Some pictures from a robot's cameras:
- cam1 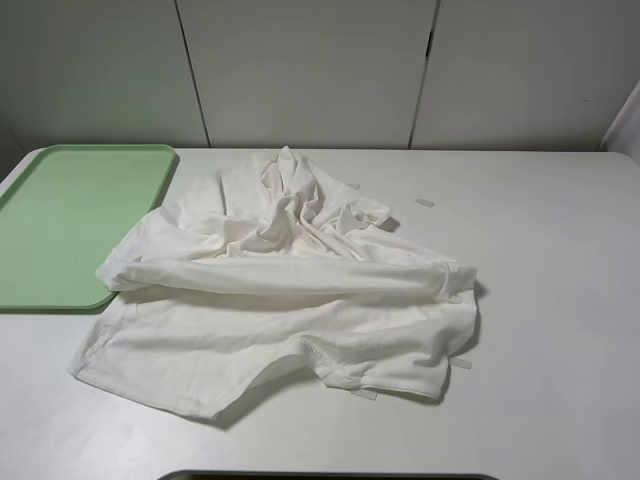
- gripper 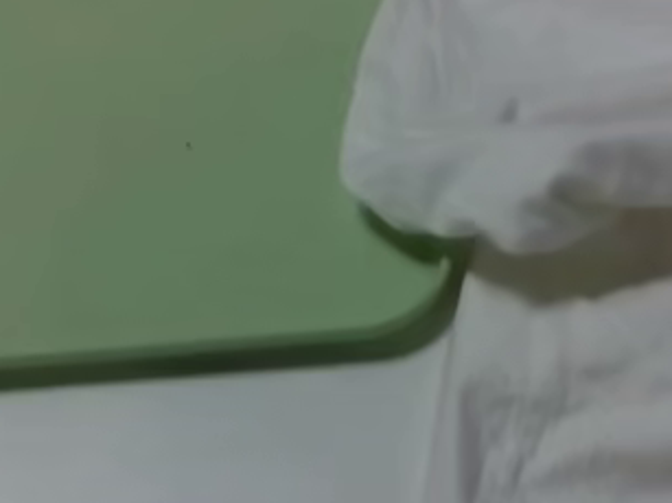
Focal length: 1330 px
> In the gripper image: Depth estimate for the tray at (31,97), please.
Depth: 18.7in.
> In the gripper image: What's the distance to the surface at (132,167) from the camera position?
About 17.9in.
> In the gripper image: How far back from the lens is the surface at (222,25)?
Depth: 19.4in.
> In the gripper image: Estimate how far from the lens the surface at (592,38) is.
The depth is 18.3in.
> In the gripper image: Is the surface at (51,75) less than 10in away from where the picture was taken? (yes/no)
No.
